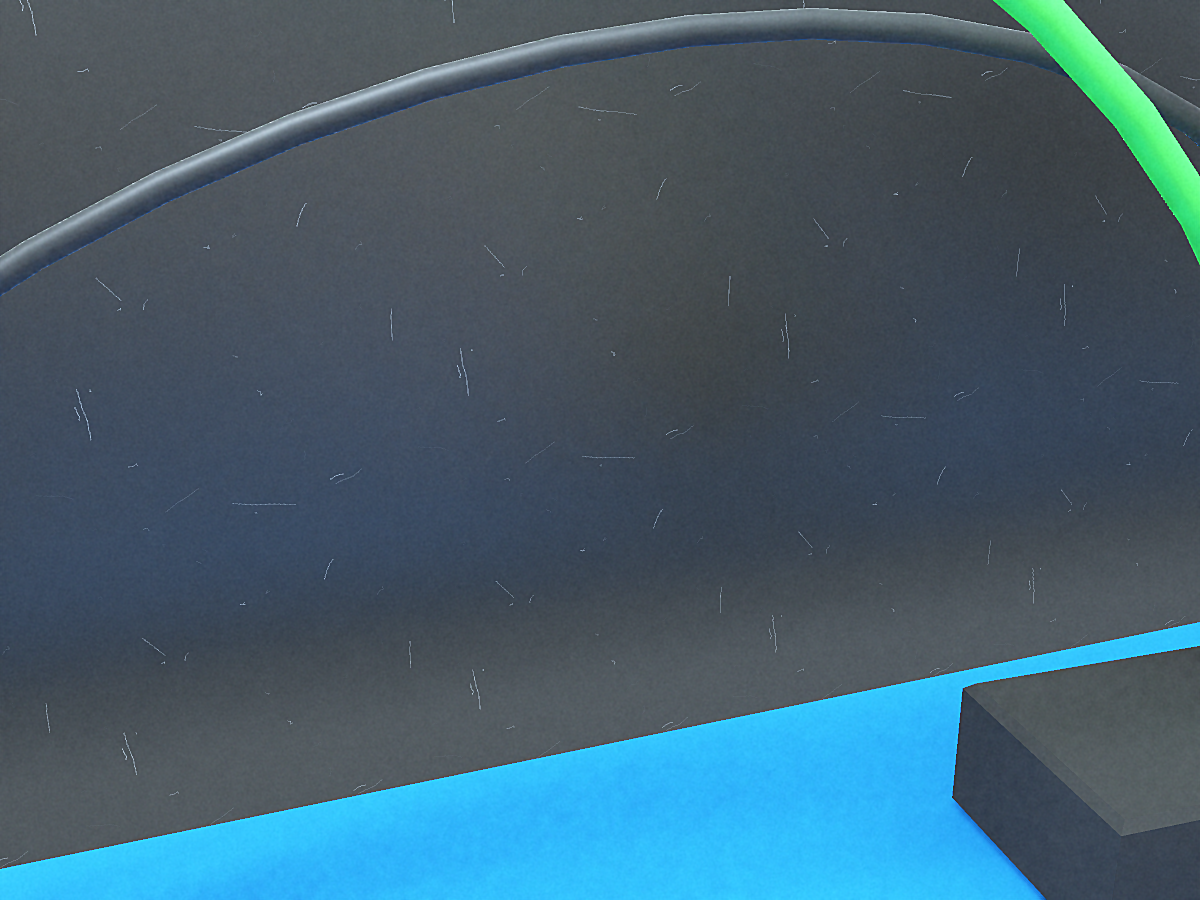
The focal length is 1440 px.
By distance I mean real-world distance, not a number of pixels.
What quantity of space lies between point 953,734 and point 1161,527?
0.158 metres

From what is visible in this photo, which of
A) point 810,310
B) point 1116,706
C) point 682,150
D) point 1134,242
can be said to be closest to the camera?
point 1116,706

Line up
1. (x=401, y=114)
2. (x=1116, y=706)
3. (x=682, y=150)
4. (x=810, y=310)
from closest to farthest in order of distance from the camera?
(x=1116, y=706)
(x=401, y=114)
(x=682, y=150)
(x=810, y=310)

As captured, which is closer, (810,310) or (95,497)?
(95,497)

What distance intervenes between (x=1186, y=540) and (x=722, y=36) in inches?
12.84

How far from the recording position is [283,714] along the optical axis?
0.388m

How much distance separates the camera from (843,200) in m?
0.397

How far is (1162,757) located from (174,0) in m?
0.267

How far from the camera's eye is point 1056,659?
1.313 feet

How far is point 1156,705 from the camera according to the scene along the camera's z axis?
1.027 feet

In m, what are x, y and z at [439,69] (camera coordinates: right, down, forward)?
(-0.025, -0.059, 0.224)

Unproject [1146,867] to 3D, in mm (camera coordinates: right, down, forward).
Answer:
(105, 80, 277)

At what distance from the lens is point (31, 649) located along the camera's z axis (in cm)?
35.7

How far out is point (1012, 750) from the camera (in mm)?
307

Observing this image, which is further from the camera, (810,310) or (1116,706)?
(810,310)

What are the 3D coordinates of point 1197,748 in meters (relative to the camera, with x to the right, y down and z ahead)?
(0.123, 0.062, 0.297)

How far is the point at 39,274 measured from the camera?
0.329m

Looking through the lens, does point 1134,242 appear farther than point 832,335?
Yes

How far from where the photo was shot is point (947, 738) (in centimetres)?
36.2

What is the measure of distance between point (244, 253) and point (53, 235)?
0.126 metres

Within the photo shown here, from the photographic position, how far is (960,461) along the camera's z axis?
17.35 inches

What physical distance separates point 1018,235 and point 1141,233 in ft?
0.147

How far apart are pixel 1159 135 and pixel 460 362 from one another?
19.3 centimetres
